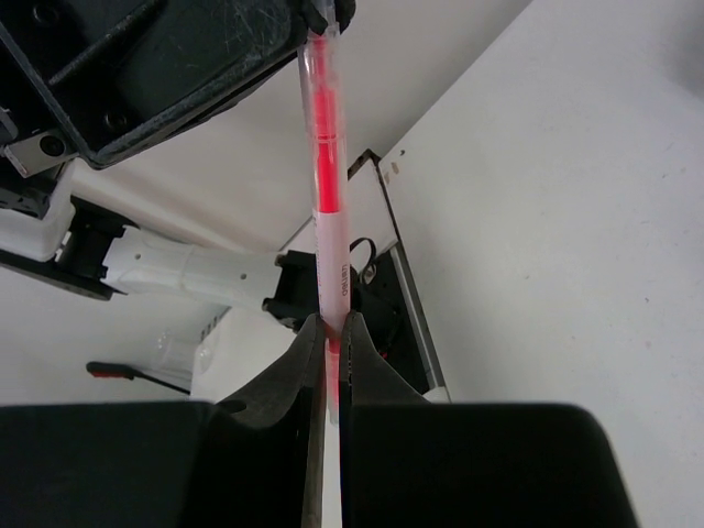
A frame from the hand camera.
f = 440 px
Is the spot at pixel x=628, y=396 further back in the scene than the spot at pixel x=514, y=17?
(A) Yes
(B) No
B
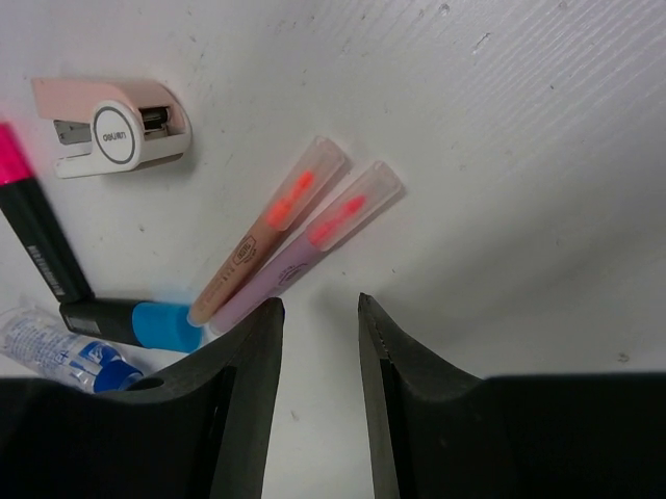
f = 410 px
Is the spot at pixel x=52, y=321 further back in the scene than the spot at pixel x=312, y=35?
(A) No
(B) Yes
B
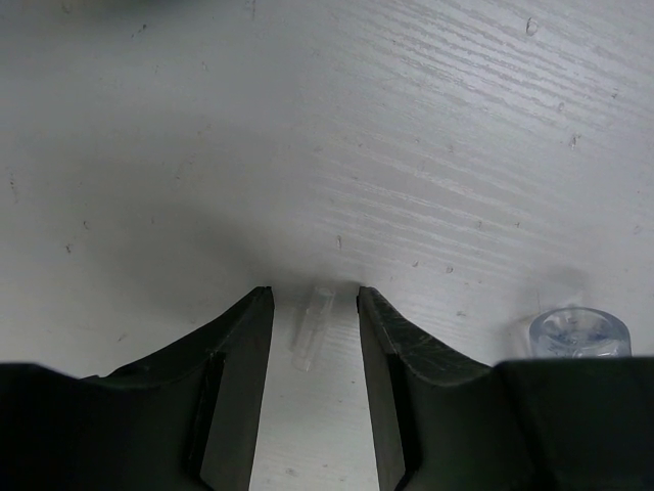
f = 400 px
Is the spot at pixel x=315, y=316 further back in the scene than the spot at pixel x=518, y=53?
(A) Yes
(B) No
A
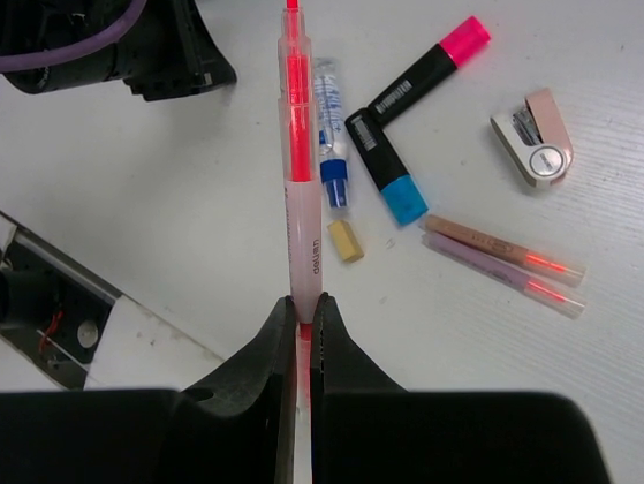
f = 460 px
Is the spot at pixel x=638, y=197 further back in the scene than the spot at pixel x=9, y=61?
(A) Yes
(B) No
A
